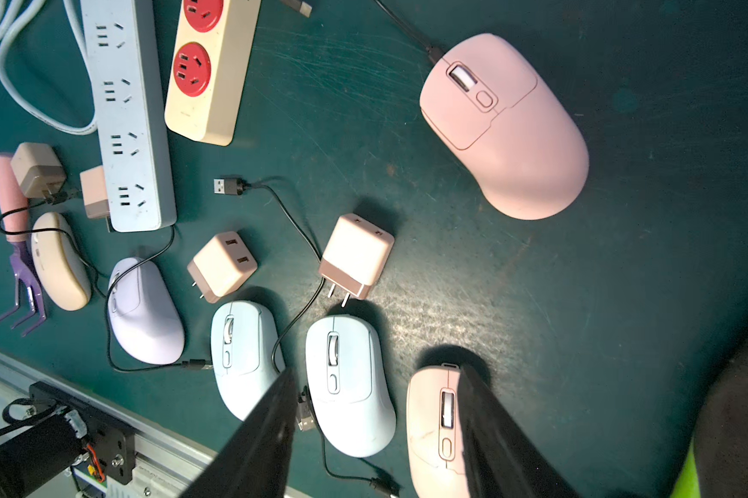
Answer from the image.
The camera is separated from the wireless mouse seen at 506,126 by 157 millimeters.
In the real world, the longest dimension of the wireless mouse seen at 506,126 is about 108 millimeters.
